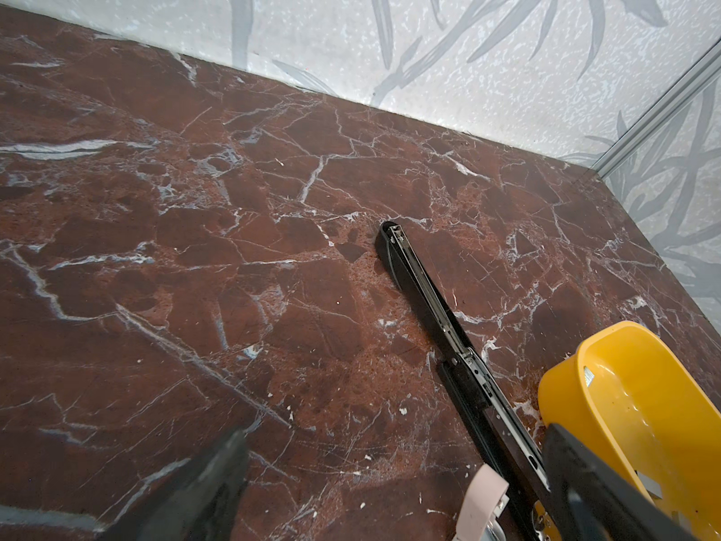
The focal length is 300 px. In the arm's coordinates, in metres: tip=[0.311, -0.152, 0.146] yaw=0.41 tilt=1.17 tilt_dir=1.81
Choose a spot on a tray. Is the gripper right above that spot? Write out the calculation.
Tray: at (619, 375)
Where the gripper would land: (309, 488)
Error right in the image ≈ 0.334 m
Error up in the image ≈ 0.107 m
Image right, in the arm's axes = (cos(yaw), sin(yaw)) = (cos(0.41), sin(0.41)) = (0.917, 0.399)
Image up, in the arm's axes = (-sin(yaw), cos(yaw)) = (-0.399, 0.917)
Move = error right · image right + error up · image up = 0.334 · (0.917, 0.399) + 0.107 · (-0.399, 0.917) = (0.264, 0.231) m
New position = tip + move = (0.311, -0.152) + (0.264, 0.231) = (0.575, 0.079) m
Distance to move = √(0.264² + 0.231²) = 0.351 m
Lined up (within 0.02 m)? 0.351 ≥ 0.02, so no
